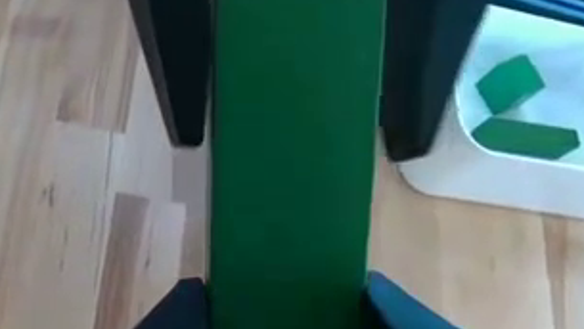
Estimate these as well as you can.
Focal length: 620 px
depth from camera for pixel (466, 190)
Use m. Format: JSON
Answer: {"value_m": 0.447}
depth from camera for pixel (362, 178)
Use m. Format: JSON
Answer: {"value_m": 0.101}
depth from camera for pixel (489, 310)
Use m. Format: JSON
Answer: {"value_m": 0.440}
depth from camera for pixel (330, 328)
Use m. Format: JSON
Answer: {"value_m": 0.103}
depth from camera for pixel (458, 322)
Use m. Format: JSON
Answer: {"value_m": 0.427}
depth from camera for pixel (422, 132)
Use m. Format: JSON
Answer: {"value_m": 0.108}
